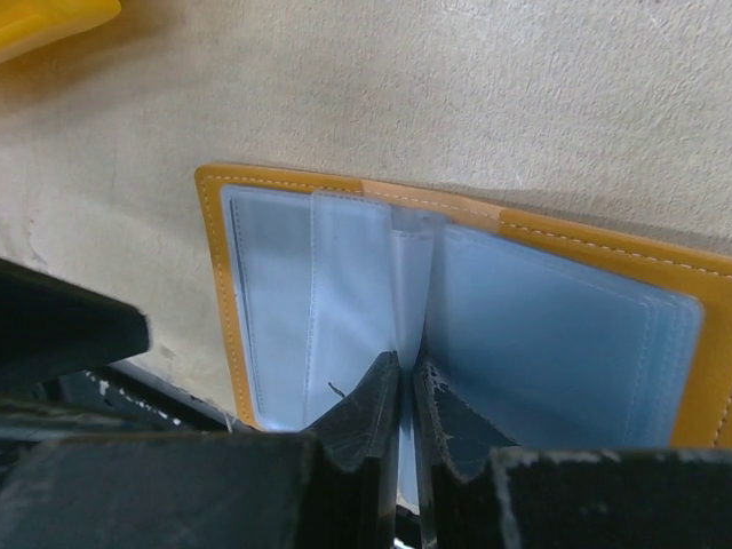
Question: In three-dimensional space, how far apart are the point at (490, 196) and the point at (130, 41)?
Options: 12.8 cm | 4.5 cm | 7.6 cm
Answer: 12.8 cm

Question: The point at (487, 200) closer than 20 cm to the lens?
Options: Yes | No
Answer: Yes

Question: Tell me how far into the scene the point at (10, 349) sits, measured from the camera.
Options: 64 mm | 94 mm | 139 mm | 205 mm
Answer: 139 mm

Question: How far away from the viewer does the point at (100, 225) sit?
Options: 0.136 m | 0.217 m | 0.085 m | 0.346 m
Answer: 0.217 m

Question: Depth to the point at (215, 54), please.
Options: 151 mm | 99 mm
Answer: 151 mm

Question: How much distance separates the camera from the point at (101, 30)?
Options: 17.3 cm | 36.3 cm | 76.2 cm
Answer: 17.3 cm

